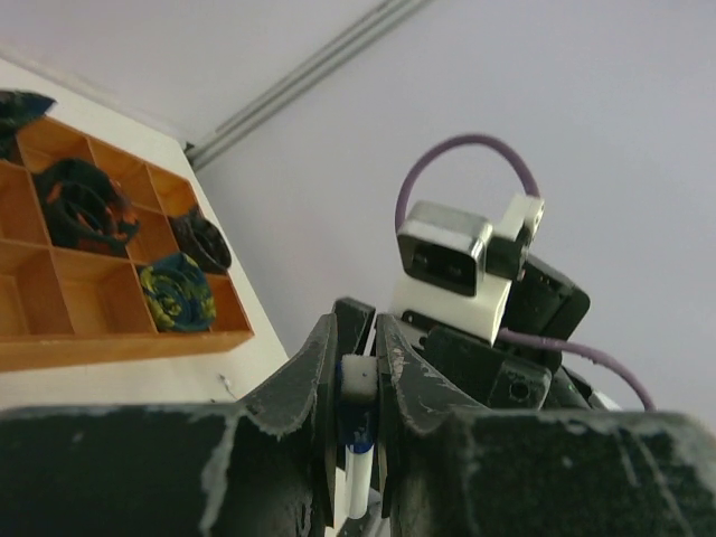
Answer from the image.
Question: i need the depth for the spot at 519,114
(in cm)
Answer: 71.3 cm

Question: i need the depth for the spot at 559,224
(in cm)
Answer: 69.3 cm

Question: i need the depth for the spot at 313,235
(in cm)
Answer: 80.0 cm

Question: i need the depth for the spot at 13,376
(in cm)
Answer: 33.0 cm

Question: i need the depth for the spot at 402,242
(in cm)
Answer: 21.4 cm

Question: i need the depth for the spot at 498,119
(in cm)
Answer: 72.2 cm

